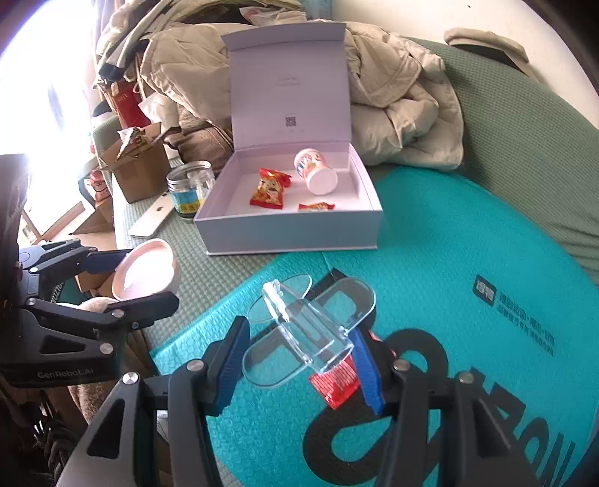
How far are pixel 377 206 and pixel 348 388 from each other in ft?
0.646

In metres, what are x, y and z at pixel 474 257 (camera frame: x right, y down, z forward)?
(0.256, -0.002, 0.260)

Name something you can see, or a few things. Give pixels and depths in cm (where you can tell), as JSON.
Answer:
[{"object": "white box", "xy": [292, 229], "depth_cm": 25.9}, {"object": "tipped cup", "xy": [316, 172], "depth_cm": 32.6}, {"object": "teal mat", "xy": [468, 244], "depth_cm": 27.7}, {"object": "red sachet", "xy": [335, 386], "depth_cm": 17.6}, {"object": "clear plastic stand", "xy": [309, 326]}]

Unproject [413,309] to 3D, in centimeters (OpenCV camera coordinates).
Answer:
(12.6, 5.6, 22.2)

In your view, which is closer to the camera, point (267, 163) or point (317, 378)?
point (317, 378)

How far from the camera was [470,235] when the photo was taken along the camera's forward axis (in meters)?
0.288

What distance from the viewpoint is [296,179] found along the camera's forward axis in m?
0.402

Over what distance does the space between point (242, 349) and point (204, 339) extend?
137 mm

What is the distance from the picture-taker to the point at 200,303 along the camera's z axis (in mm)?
246

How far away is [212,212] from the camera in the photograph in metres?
0.299

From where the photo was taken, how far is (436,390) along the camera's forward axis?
0.063 m

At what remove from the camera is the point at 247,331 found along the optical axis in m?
0.113

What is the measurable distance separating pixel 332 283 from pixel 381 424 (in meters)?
0.158

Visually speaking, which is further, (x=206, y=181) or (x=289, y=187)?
(x=289, y=187)

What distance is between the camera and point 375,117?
14.58 inches

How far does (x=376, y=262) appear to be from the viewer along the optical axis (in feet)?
0.877

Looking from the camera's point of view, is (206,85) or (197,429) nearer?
(197,429)

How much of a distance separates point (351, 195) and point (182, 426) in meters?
0.364
